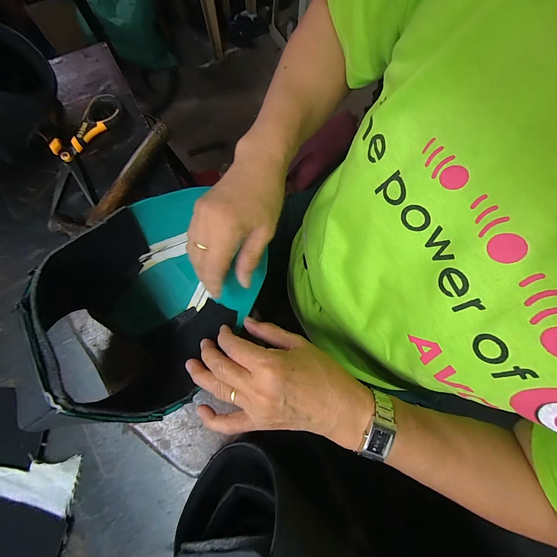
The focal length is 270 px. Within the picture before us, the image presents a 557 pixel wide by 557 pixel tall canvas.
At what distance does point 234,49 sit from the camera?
4.426 ft

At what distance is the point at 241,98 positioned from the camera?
125.2cm

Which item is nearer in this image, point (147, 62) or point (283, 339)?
point (283, 339)

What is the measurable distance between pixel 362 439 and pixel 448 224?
18.2 centimetres

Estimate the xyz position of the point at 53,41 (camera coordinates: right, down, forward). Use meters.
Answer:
(-0.979, -1.036, 1.167)

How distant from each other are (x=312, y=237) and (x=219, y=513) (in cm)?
27.8

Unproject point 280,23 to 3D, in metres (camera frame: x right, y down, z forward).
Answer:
(0.008, -1.311, 1.376)

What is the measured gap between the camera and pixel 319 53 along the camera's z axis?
0.270 meters

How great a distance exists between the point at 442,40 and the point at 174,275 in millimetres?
283

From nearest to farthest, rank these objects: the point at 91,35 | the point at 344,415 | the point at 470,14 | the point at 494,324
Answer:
1. the point at 470,14
2. the point at 494,324
3. the point at 344,415
4. the point at 91,35

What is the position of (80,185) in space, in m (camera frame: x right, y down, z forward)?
(-0.263, -0.124, 0.355)

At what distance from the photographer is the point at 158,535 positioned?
26.9 centimetres

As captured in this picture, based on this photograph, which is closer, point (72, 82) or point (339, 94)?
point (339, 94)

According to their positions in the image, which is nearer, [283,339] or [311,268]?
[283,339]

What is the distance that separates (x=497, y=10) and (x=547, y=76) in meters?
0.041

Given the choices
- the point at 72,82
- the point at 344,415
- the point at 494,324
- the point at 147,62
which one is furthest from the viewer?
the point at 147,62

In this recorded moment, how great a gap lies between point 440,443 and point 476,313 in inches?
5.04

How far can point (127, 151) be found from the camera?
0.373 meters

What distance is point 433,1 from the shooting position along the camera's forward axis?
15.0cm

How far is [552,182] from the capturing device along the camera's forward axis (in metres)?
0.130

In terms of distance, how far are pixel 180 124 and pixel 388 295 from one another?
135.8cm

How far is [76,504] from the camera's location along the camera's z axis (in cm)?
27.2

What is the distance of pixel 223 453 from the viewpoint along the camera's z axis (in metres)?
0.249
